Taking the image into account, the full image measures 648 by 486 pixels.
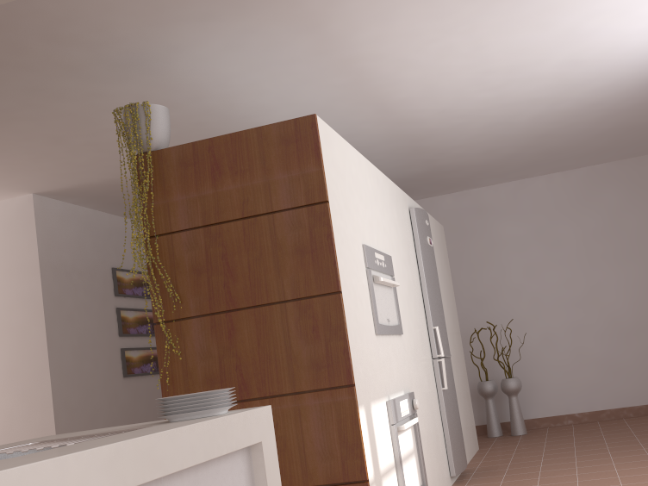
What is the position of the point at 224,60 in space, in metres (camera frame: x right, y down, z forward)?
(-0.50, -0.92, 3.96)

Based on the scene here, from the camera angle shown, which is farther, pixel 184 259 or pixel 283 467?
pixel 184 259

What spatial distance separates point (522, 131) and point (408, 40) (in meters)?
2.28

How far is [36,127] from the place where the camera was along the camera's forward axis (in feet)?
14.9

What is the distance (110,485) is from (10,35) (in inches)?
98.8

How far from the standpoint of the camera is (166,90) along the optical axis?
4.24m

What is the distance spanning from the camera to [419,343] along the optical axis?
188 inches

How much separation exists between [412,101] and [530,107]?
1.00m

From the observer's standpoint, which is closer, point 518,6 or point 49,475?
point 49,475

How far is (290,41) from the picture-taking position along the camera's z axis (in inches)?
151

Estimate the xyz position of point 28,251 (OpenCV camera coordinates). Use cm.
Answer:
(-220, 6, 584)

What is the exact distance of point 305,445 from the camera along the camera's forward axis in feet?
10.6

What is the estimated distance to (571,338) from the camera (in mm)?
7411

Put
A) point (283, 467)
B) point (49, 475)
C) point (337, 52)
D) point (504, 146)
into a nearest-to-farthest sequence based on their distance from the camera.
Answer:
point (49, 475) < point (283, 467) < point (337, 52) < point (504, 146)

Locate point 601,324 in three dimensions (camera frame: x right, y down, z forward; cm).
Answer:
(273, 80, 734)

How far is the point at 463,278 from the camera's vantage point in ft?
25.6

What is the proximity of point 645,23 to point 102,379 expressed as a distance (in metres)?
4.74

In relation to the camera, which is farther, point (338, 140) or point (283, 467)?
point (338, 140)

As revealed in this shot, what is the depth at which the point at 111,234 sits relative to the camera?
6.80 meters

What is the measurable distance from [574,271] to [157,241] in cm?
509

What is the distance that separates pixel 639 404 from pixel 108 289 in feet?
16.5

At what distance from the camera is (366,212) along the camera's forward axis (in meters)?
4.03

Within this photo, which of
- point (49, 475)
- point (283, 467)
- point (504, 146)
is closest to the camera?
point (49, 475)
